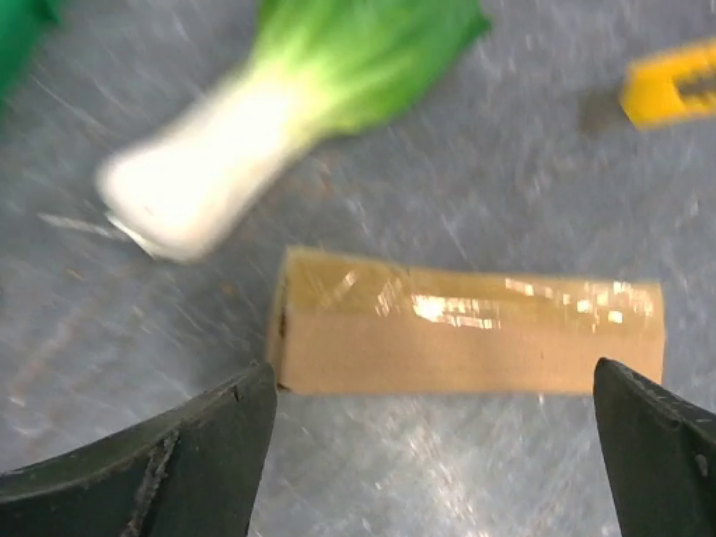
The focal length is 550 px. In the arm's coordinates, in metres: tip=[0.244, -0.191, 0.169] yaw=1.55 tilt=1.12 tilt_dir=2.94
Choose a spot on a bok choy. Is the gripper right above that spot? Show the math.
Bok choy: at (353, 42)
Going straight down, the gripper lands at: (373, 393)
Error right in the picture ≈ -0.009 m
Error up in the picture ≈ 0.173 m
Picture right, in the arm's axes = (cos(yaw), sin(yaw)) = (cos(1.55), sin(1.55)) = (0.021, 1.000)
Picture up, in the arm's axes = (-sin(yaw), cos(yaw)) = (-1.000, 0.021)
Move = error right * picture right + error up * picture up = -0.009 * (0.021, 1.000) + 0.173 * (-1.000, 0.021) = (-0.173, -0.005) m
Target = tip + move = (0.244, -0.191) + (-0.173, -0.005) = (0.071, -0.196) m
Length of the move = sqrt((-0.173)^2 + (-0.005)^2) = 0.173 m
Lined up (within 0.02 m)? 0.173 >= 0.02, so no
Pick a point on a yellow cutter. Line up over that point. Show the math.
Yellow cutter: at (659, 94)
Going straight down, the gripper lands at: (373, 393)
Error right in the picture ≈ 0.076 m
Error up in the picture ≈ 0.096 m
Picture right, in the arm's axes = (cos(yaw), sin(yaw)) = (cos(1.55), sin(1.55)) = (0.021, 1.000)
Picture up, in the arm's axes = (-sin(yaw), cos(yaw)) = (-1.000, 0.021)
Move = error right * picture right + error up * picture up = 0.076 * (0.021, 1.000) + 0.096 * (-1.000, 0.021) = (-0.094, 0.078) m
Target = tip + move = (0.244, -0.191) + (-0.094, 0.078) = (0.150, -0.113) m
Length of the move = sqrt((-0.094)^2 + 0.078^2) = 0.122 m
Lined up before the move (within 0.02 m)? 0.122 >= 0.02, so no
